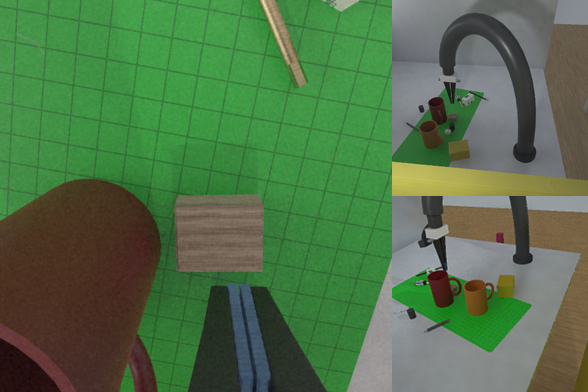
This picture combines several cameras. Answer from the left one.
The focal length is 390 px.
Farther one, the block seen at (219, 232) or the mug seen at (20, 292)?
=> The block.
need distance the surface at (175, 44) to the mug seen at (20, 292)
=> 12.0 centimetres.
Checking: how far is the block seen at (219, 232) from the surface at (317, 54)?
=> 8.7 centimetres.
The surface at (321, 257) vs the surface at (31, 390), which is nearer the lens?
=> The surface at (31, 390).
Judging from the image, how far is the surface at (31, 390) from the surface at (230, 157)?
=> 12.1 centimetres.
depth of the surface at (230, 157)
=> 17.7 centimetres.
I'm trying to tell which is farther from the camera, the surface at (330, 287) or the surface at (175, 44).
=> The surface at (330, 287).
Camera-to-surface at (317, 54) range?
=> 16.3 centimetres.
